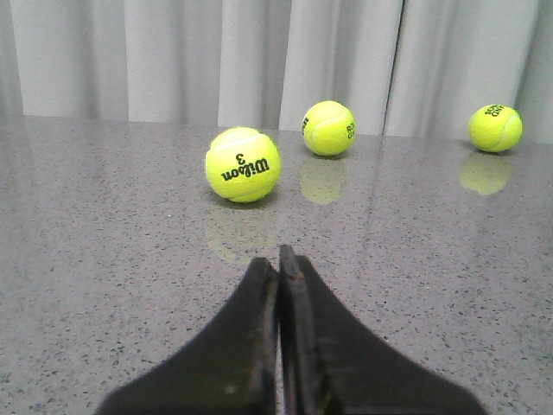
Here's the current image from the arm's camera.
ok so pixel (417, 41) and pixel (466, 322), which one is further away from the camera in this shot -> Pixel (417, 41)
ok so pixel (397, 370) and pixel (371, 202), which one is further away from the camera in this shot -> Pixel (371, 202)
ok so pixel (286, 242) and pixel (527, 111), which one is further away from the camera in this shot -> Pixel (527, 111)
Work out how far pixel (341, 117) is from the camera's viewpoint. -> About 50.8cm
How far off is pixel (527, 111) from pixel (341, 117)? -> About 38.1cm
